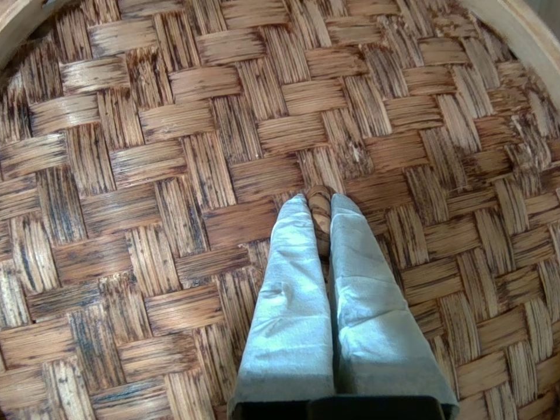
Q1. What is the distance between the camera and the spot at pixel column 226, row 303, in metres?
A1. 0.143 metres

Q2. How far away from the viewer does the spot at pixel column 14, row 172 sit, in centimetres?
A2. 14.3 centimetres

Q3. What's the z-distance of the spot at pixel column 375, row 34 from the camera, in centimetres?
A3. 17.0 centimetres

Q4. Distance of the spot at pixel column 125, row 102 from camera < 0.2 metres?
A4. yes

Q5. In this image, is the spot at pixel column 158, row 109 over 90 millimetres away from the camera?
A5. yes

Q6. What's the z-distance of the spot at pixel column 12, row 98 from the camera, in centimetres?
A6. 14.2 centimetres

